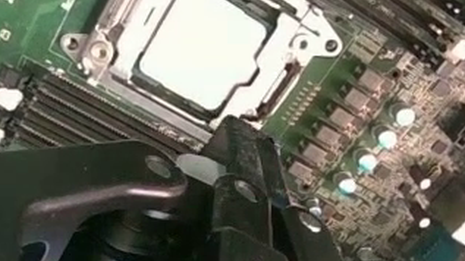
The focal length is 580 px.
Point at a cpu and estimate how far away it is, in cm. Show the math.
Position in the image: (203, 46)
Edges: (180, 95), (233, 4)
Size in pixels = √((233 - 180)² + (95 - 4)²) = 105 px
Physical size ≈ 4.4 cm
Depth = focal length · physical size / size in pixels = 580 · 4.4 / 105 = 24.3 cm
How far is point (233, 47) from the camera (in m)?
0.241
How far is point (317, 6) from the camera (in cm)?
23.9
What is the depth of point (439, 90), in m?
0.259
